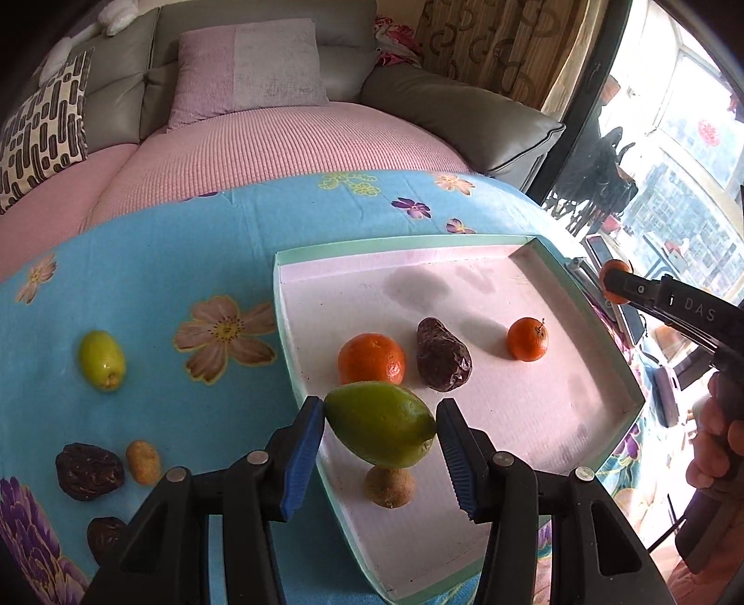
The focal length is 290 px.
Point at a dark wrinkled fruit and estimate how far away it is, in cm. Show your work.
Location: (442, 358)
Edge pixels: (421, 375), (456, 337)
Size in pixels = √((456 - 421)² + (375 - 337)²) = 52 px
Real size ≈ 3.2 cm
Distance from the camera = focal length × real size / size in pixels = 290 × 3.2 / 52 = 17.8 cm
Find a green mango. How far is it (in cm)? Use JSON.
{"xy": [381, 421], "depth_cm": 10.8}
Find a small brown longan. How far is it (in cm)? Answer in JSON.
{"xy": [391, 488], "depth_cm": 12.4}
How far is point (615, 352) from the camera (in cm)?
21.9
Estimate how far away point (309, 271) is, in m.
0.211
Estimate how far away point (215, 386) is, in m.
0.156
